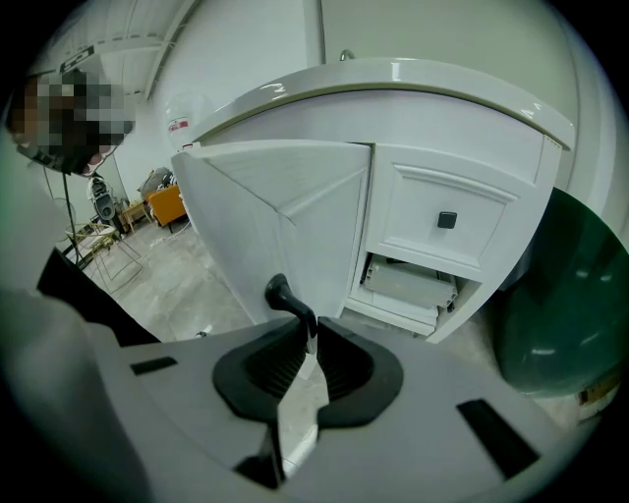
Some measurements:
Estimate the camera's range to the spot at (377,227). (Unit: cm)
28.5 centimeters
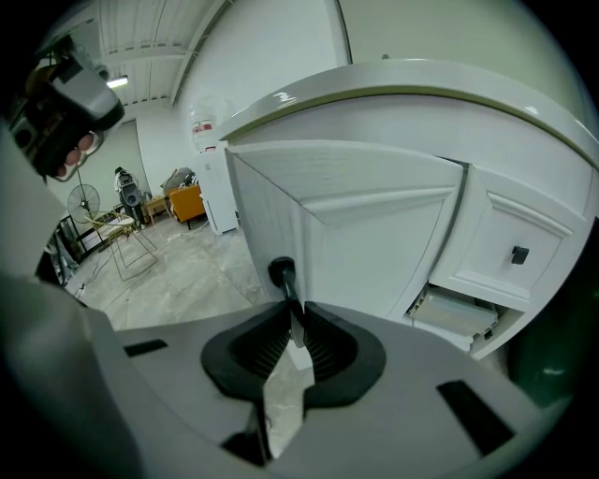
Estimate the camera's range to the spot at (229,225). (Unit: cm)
145.0 centimeters
